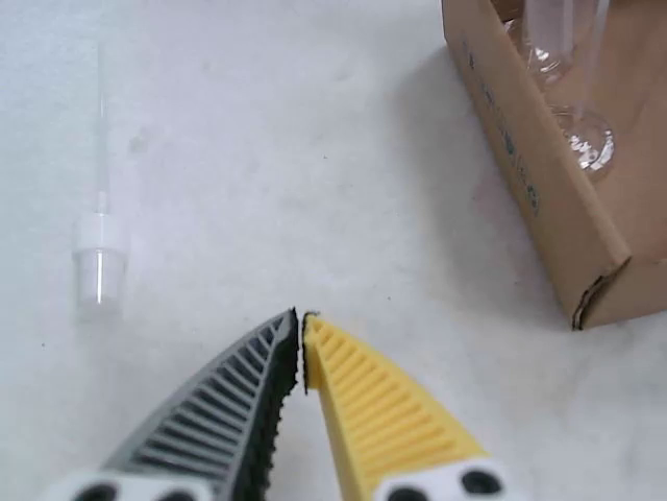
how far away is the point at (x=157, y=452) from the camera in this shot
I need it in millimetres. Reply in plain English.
The camera sees the point at (x=157, y=452) at a depth of 83 mm.
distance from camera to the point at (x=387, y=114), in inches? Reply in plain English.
The range from the camera to the point at (x=387, y=114) is 10 in.
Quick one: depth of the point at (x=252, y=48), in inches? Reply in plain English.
The estimated depth of the point at (x=252, y=48) from the camera is 12 in.
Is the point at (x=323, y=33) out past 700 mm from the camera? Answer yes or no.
no
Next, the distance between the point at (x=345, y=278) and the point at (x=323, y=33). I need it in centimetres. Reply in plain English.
Straight-line distance, the point at (x=345, y=278) to the point at (x=323, y=33): 18 cm.
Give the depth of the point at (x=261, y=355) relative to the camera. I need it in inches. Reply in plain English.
From where the picture was taken, the point at (x=261, y=355) is about 5 in away.
